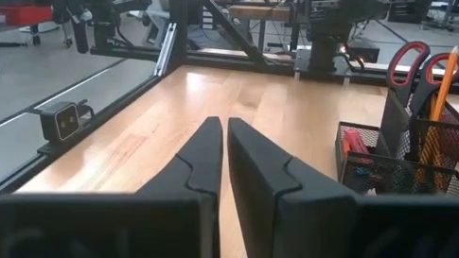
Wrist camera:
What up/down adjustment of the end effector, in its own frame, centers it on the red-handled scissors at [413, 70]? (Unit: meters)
Move 0.06 m down.
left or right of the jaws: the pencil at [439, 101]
I'd say right.
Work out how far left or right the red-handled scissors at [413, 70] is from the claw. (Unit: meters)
Just about 0.26 m to the right.
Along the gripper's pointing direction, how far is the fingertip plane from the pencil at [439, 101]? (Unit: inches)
9 in or so.
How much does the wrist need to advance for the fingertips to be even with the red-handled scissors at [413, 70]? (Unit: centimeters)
Approximately 27 cm.
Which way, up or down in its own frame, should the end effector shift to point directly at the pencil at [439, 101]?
It's down.
